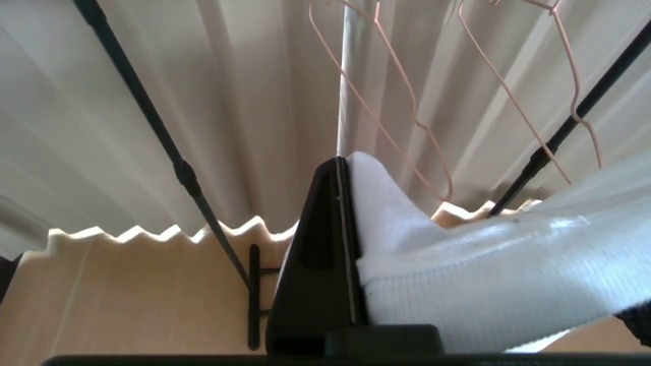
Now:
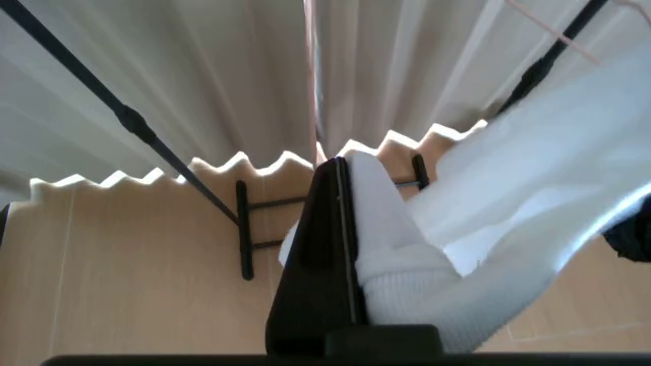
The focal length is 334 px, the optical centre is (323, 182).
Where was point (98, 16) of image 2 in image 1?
[163, 87]
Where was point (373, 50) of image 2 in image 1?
[394, 130]
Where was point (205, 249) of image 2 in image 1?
[213, 313]
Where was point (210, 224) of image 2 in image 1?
[220, 286]
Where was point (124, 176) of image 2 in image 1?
[141, 231]
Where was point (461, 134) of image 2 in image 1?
[469, 213]
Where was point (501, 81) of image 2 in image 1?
[508, 165]
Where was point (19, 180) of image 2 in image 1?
[39, 229]
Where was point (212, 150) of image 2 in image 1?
[231, 212]
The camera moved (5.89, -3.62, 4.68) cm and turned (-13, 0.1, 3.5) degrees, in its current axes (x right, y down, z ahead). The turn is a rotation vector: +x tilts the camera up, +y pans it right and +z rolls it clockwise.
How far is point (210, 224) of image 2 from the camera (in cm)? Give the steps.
Same point in image 1: (220, 286)
Lens distortion: small
Corrected for the turn = (220, 286) rotated by (13, -0.1, -3.5) degrees = (228, 213)
Shift in x = 228 - 210 = 18 px
Pixels from centre = 228 - 323 = -95 px
Depth = (focal length · move right - pixels from centre · move ahead) / shift = (334 · 5.89 - (-95) · 4.68) / 18 = (1967.26 - (-444.6)) / 18 = 2411.86 / 18 = 134.0 cm
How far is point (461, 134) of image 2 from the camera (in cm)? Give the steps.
Same point in image 1: (469, 213)
Lens distortion: small
Corrected for the turn = (469, 213) rotated by (13, -0.1, -3.5) degrees = (469, 128)
Shift in x = 469 - 461 = 8 px, too small to triangulate
Depth ≈ 144.6 cm
